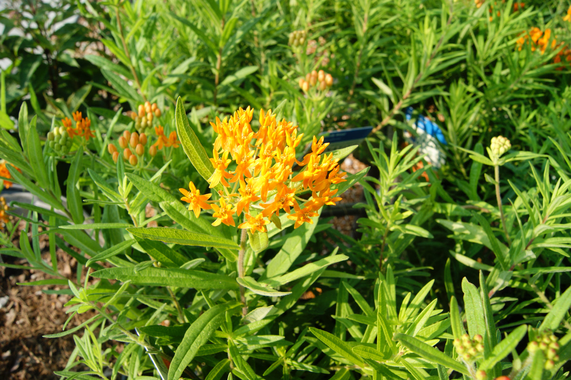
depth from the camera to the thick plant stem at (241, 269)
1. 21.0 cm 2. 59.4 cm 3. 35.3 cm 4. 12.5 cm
1.
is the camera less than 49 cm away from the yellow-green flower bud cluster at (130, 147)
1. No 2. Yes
2.
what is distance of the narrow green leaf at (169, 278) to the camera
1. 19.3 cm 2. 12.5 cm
1.
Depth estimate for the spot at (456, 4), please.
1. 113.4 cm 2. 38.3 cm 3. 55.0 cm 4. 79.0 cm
2.
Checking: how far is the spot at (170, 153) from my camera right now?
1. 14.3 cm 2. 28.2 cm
2.
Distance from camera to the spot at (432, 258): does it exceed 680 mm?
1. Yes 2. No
2.
